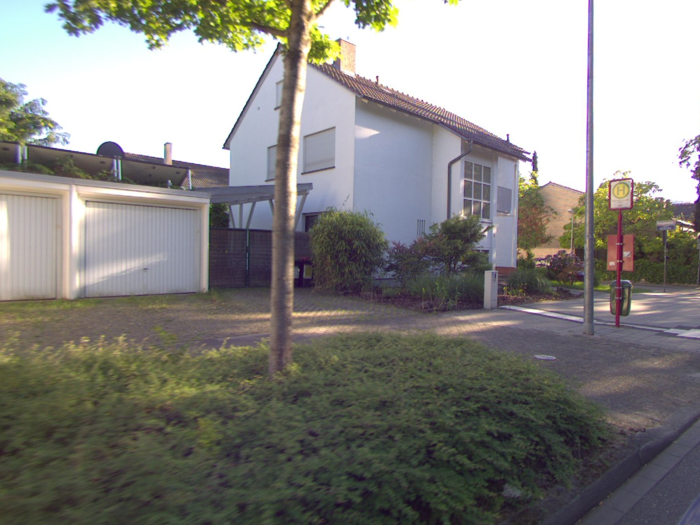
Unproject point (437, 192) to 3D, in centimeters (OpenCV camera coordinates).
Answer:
(348, -264, 1734)

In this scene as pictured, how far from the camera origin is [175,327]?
734cm

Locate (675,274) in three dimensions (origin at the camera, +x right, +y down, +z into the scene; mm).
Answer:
(19865, 704, 26226)

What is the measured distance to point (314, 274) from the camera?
13.2 m

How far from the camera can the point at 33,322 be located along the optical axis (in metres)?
7.35

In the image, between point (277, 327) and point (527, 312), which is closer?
point (277, 327)

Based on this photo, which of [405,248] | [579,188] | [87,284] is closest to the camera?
[87,284]

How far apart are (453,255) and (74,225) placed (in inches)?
413

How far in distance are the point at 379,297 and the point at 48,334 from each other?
7.13 meters

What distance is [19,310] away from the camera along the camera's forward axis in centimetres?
821

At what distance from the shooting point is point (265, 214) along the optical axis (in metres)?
19.3

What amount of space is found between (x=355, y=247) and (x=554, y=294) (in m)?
6.85

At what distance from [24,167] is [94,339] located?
5.17m

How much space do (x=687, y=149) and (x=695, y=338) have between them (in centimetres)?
2944

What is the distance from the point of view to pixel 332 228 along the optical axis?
41.6ft

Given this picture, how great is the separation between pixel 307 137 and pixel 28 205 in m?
8.94

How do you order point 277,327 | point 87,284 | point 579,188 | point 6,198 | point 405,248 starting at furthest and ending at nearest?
point 579,188, point 405,248, point 87,284, point 6,198, point 277,327

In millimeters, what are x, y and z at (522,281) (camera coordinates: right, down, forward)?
(5813, 626, 14697)

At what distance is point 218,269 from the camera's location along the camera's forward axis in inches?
510

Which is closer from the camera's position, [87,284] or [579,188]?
[87,284]

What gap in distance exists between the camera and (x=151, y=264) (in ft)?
36.1

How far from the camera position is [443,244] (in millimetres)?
13006
